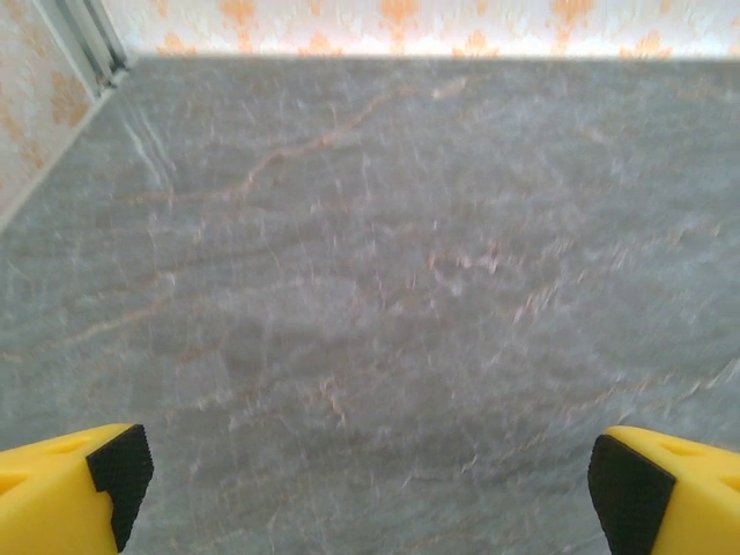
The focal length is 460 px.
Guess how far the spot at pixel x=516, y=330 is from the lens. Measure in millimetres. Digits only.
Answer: 219
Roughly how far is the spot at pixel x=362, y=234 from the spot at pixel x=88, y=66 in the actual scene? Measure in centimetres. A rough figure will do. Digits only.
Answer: 35
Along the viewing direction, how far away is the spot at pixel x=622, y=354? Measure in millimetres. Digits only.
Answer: 208
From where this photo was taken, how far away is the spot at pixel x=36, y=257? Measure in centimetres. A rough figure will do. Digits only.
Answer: 27
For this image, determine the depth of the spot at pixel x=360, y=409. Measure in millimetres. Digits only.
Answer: 200
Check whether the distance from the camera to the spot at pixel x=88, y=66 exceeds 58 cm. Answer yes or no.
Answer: No.
